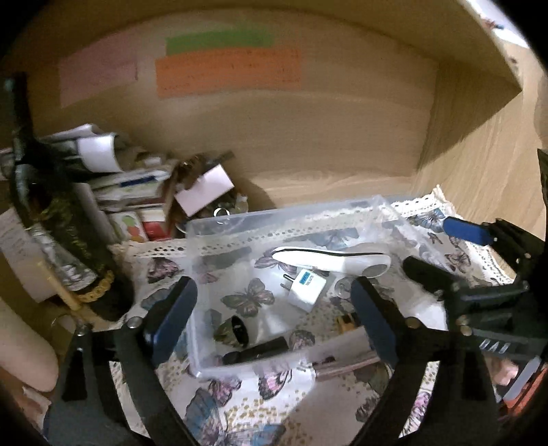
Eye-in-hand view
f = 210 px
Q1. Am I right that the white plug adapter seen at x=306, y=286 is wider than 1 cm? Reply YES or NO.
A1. YES

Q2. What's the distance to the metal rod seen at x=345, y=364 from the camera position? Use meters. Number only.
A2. 0.165

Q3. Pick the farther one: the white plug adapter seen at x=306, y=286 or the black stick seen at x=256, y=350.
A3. white plug adapter

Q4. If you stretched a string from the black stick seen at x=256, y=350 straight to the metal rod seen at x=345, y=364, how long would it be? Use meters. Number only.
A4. 0.091

